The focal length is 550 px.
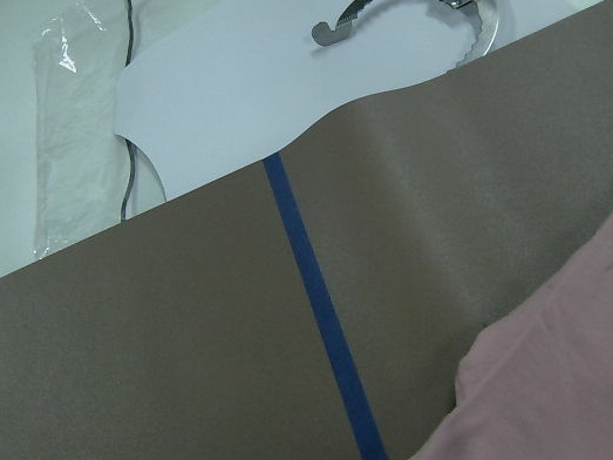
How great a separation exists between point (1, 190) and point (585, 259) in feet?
1.639

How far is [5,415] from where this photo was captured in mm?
278

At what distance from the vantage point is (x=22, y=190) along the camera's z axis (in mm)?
510

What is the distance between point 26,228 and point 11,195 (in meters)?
0.048

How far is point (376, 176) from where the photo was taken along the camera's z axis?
0.893 ft

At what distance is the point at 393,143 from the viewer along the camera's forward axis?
0.277 meters

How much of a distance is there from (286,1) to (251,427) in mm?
403

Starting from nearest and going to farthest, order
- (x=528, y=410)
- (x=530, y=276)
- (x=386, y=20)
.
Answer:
(x=528, y=410) → (x=530, y=276) → (x=386, y=20)

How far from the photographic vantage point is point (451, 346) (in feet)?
0.736

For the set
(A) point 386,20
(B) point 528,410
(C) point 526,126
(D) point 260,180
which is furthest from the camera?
(A) point 386,20

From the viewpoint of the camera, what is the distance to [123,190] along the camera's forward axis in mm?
466

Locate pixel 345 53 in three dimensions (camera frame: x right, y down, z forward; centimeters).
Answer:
(3.2, -14.7, 45.5)

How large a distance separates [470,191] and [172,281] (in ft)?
0.509

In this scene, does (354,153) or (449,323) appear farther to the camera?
(354,153)

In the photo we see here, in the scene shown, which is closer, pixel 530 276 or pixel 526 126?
pixel 530 276

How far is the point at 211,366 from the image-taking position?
0.836 feet

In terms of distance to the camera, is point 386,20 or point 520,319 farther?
point 386,20

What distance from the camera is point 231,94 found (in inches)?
18.73

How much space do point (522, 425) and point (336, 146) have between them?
0.522 feet

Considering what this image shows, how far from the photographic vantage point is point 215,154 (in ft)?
1.471

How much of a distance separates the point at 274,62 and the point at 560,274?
0.329 meters

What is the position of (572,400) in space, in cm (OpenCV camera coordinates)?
(10.1, 6.5, 20.1)

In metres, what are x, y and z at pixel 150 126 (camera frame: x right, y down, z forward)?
(-0.136, -0.091, 0.487)
